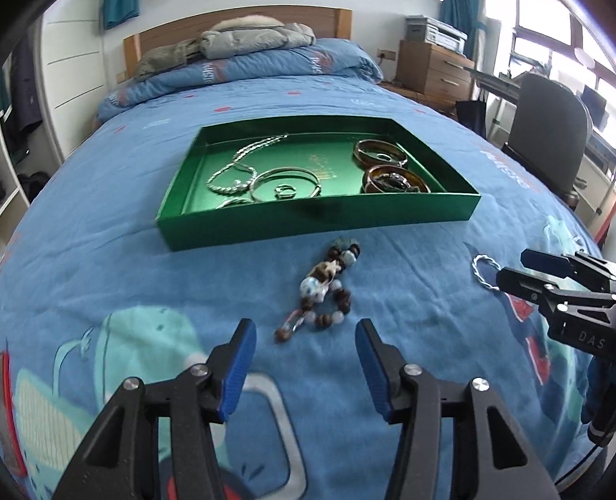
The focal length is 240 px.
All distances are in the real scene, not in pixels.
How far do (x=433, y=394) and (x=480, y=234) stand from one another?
21.1 cm

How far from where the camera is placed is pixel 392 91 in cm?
130.7

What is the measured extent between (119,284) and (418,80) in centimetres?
198.3

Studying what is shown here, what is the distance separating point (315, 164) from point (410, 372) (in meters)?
0.246

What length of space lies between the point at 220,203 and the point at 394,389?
21.0 cm

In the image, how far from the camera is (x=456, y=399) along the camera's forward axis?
6.0 centimetres

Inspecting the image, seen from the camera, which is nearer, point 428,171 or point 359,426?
point 359,426

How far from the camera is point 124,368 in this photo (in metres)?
0.114

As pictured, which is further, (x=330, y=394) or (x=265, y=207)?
(x=265, y=207)

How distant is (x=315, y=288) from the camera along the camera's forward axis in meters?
0.151

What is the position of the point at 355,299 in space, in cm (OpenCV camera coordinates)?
(3.2, 3.3, 15.8)

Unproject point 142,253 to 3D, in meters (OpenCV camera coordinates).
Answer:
(-0.145, 0.001, 0.176)

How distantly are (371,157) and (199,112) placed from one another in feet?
1.560

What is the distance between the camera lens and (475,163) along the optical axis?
34.2 cm

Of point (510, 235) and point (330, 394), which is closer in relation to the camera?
point (330, 394)

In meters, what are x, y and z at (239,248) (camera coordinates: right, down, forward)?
(-0.054, -0.001, 0.184)

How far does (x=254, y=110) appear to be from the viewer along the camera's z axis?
46.1cm

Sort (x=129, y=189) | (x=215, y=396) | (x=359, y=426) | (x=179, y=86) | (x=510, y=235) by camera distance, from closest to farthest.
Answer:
(x=215, y=396), (x=359, y=426), (x=510, y=235), (x=129, y=189), (x=179, y=86)

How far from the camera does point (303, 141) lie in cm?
32.1

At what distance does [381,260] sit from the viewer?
7.03 inches

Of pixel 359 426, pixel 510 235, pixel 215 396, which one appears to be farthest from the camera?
pixel 510 235

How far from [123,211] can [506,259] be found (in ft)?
1.377

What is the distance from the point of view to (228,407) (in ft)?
0.211
